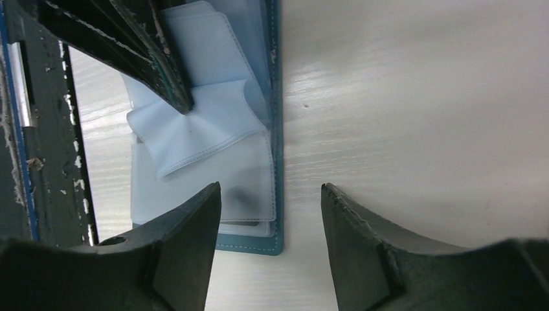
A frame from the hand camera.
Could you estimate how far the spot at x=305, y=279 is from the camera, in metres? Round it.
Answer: The spot at x=305, y=279 sits about 0.16 m away.
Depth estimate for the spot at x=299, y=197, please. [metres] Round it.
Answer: Depth: 0.16 m.
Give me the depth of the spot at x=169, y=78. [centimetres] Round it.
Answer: About 14 cm from the camera.
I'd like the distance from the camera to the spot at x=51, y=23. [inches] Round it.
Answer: That's 5 in.
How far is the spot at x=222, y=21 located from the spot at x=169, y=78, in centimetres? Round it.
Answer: Estimated: 4 cm.
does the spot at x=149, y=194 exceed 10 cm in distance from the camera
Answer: yes
